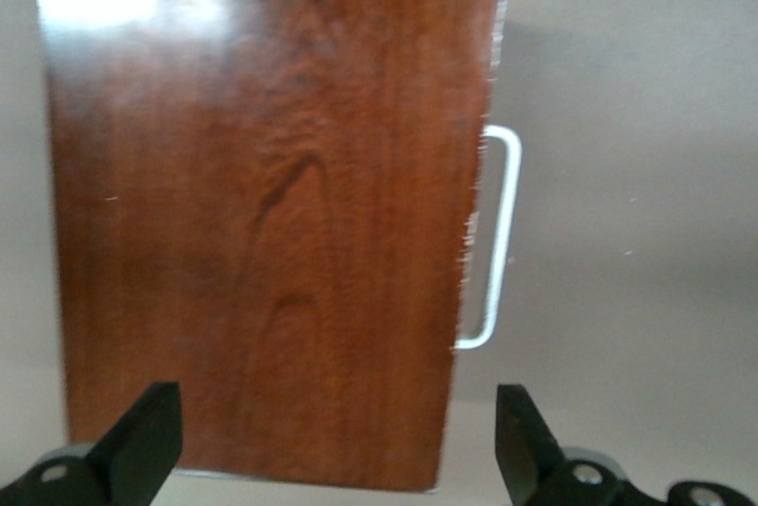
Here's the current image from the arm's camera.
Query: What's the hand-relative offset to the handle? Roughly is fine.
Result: Right by 14 cm; up by 10 cm; forward by 37 cm
